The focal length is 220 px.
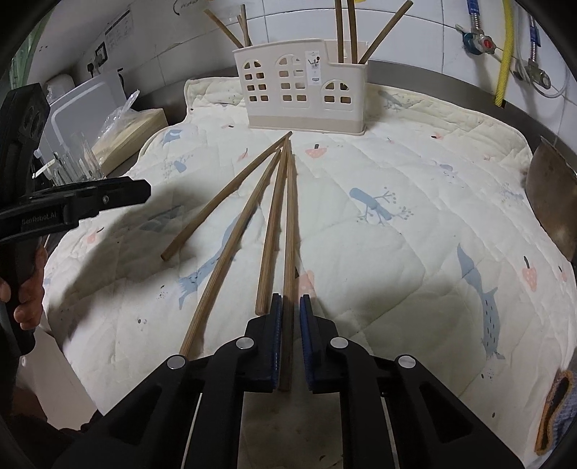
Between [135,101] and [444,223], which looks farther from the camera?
[135,101]

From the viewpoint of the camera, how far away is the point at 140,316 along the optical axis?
131mm

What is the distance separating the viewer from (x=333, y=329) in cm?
8.7

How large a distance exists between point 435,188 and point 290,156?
165 millimetres

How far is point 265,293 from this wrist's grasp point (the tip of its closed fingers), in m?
0.017

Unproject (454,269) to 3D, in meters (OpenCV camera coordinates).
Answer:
(0.121, 0.017, 0.127)

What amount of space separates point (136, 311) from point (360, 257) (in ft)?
0.556

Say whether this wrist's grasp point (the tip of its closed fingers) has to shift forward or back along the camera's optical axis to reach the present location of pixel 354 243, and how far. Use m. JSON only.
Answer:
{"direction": "forward", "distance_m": 0.025}

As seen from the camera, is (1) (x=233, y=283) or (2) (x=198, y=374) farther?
(1) (x=233, y=283)

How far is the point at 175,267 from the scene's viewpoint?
158 millimetres

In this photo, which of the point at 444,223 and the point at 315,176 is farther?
the point at 315,176

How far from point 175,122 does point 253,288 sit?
0.586 m

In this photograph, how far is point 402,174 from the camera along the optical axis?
20.6 centimetres

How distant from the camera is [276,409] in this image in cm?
8.9

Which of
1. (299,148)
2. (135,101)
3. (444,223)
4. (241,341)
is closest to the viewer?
(241,341)

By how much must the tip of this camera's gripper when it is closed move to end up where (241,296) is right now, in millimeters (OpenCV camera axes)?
(-30, -4, 6)

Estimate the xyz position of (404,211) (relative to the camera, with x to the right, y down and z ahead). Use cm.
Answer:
(10.0, -2.9, 17.1)

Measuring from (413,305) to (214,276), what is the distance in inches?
5.14

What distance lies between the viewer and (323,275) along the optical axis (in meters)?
0.140

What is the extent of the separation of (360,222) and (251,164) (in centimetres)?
14.3

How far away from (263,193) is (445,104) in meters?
0.355

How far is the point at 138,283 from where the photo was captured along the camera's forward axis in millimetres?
151

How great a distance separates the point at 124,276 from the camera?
15.8 centimetres

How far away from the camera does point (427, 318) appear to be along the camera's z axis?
0.111 m

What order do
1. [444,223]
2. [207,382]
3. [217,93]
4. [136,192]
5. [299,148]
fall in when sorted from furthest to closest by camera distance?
[217,93]
[299,148]
[444,223]
[136,192]
[207,382]

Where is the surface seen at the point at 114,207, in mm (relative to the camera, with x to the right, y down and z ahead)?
(-120, -27, 118)

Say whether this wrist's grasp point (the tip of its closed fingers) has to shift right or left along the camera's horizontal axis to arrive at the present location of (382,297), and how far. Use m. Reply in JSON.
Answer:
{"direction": "right", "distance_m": 0.057}
